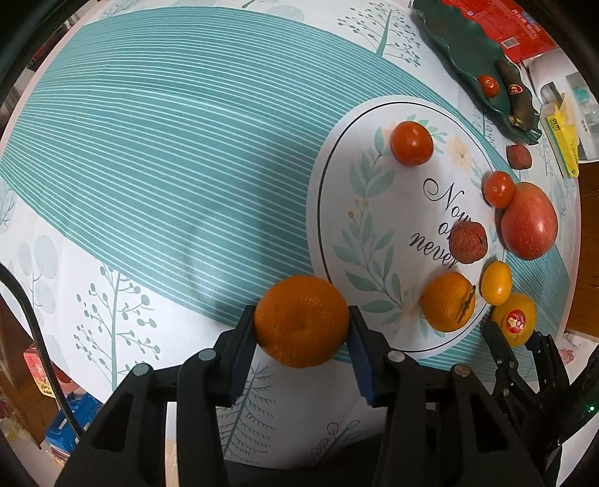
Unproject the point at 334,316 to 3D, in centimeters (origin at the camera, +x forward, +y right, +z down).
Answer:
(9.9, 1.6, 2.8)

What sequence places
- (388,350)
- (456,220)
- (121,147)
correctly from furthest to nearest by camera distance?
(456,220) > (121,147) > (388,350)

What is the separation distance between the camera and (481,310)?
0.510ft

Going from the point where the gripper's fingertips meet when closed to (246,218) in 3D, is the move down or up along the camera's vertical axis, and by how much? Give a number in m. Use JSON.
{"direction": "up", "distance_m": 0.054}

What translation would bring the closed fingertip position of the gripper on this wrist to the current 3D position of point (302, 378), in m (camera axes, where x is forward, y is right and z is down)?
(0.002, 0.003, 0.045)

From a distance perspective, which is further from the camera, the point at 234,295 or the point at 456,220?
the point at 456,220

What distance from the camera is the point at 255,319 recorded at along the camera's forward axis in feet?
0.338

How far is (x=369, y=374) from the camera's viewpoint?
0.072 meters

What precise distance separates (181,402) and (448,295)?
0.464ft

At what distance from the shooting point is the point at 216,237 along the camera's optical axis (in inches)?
4.72

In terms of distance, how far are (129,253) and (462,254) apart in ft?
0.707

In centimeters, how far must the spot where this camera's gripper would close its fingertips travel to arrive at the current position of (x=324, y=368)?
4.3

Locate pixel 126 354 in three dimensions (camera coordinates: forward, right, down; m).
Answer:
(0.114, -0.117, 0.068)

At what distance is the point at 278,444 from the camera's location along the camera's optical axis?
13.4 cm

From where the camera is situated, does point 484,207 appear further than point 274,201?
Yes

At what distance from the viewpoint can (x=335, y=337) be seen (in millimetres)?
98

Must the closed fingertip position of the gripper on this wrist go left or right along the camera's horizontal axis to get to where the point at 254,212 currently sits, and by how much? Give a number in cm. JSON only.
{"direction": "left", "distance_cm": 2.3}

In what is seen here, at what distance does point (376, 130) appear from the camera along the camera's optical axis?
5.10 inches

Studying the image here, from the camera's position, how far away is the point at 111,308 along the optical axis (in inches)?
4.37

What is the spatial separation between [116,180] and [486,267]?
0.290 m

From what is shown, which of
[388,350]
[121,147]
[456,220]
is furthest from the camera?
[456,220]

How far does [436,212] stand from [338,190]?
76 mm

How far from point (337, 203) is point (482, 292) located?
0.145 m

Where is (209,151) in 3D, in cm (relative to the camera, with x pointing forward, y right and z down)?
(11.6, -5.1, -5.9)

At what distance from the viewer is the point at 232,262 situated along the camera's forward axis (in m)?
0.122

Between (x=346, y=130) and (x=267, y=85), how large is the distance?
5.9cm

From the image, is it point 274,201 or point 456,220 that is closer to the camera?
point 274,201
